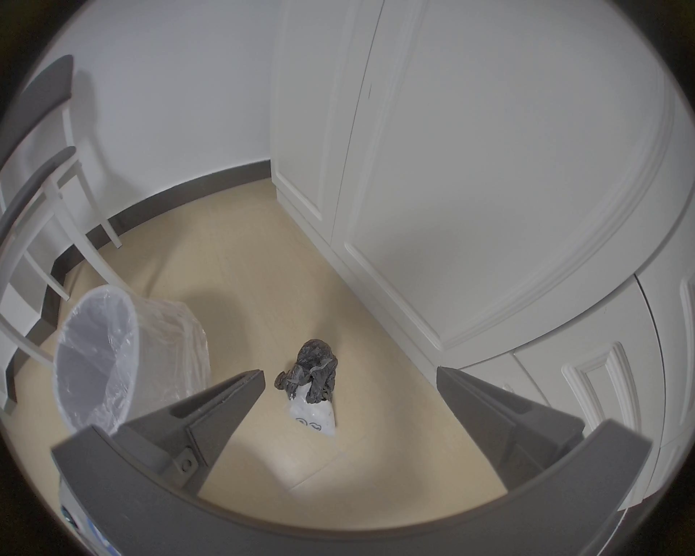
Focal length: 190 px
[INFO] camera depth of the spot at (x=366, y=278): 416 mm
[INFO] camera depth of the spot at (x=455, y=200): 195 mm
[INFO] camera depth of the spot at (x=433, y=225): 235 mm
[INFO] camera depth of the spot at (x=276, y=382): 303 mm
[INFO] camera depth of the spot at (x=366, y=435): 326 mm
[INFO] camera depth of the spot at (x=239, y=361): 362 mm
